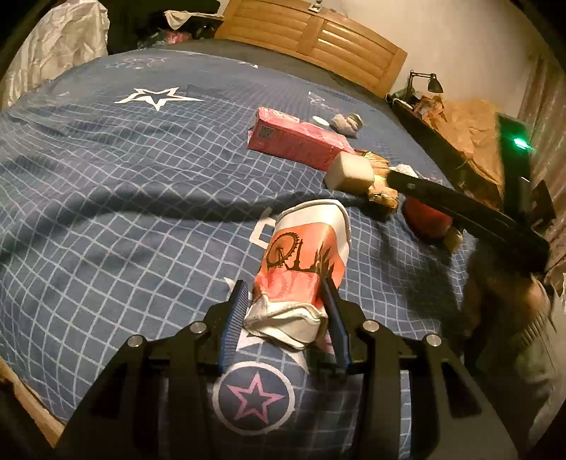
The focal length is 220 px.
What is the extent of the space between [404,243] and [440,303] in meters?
0.085

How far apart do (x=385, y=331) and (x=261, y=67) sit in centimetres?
90.8

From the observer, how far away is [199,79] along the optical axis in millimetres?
367

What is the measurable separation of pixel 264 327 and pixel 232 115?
27.9 centimetres

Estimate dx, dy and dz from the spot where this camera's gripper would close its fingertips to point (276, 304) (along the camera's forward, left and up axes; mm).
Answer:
(-28, 4, 1)

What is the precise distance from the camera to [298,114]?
387mm

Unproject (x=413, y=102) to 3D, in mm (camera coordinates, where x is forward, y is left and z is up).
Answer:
(1338, -1082, 1106)

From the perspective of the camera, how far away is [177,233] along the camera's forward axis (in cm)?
12.7

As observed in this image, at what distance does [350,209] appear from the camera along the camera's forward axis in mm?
227

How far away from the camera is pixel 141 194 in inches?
4.39

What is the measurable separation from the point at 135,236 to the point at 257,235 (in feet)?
0.276

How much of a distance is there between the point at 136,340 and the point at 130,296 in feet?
0.131

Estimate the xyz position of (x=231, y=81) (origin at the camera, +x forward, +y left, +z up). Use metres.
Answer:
(0.409, 0.127, 0.360)

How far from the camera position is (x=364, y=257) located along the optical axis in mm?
191

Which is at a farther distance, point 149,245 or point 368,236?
point 368,236

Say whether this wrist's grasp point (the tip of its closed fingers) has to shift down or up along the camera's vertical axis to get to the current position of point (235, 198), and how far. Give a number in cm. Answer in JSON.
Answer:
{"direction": "up", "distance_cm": 5.9}

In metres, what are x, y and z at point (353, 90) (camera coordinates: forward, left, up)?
(1.088, -0.424, 0.892)

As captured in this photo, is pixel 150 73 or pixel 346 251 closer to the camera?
pixel 346 251

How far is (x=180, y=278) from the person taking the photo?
0.361 feet

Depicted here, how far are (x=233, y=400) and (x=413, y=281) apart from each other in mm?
198

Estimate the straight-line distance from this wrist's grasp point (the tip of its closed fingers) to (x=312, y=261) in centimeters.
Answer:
3.0

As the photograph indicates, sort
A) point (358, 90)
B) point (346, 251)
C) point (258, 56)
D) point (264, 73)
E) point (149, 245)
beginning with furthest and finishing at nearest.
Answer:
1. point (358, 90)
2. point (258, 56)
3. point (264, 73)
4. point (346, 251)
5. point (149, 245)

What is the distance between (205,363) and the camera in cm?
6.1

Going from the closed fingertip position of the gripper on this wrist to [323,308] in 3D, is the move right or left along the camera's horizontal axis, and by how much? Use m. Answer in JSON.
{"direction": "right", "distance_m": 0.020}

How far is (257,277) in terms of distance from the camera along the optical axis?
0.119 meters

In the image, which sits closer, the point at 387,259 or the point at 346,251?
the point at 346,251

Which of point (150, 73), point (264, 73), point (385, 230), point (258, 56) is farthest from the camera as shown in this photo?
point (258, 56)
